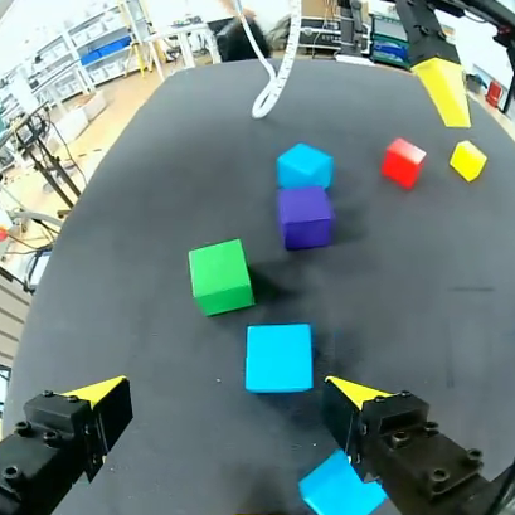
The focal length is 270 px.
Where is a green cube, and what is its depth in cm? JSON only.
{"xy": [220, 278], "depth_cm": 13.8}
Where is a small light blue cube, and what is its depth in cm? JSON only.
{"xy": [280, 348], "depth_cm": 11.7}
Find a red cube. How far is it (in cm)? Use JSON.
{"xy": [402, 164], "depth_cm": 17.2}
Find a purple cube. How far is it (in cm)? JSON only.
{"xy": [305, 208], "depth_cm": 15.1}
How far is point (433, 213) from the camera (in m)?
0.171
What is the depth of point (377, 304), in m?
0.148
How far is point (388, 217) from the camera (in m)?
0.175
